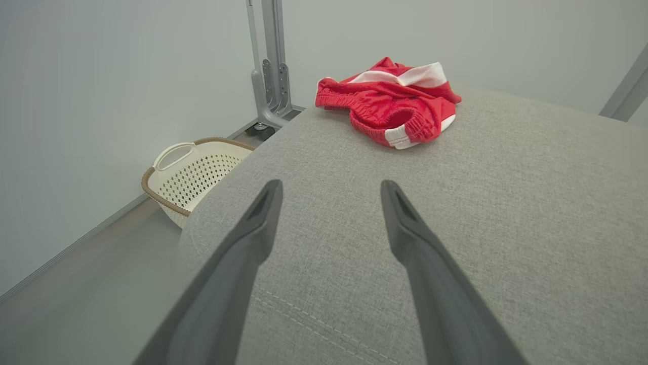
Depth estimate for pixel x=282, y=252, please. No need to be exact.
Maybe 198 millimetres.
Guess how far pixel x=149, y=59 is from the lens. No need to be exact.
Somewhere near 495 millimetres.
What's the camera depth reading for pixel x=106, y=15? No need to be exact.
403 millimetres.
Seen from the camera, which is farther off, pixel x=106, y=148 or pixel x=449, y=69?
Pixel x=449, y=69.
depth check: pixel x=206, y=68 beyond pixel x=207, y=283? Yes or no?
yes
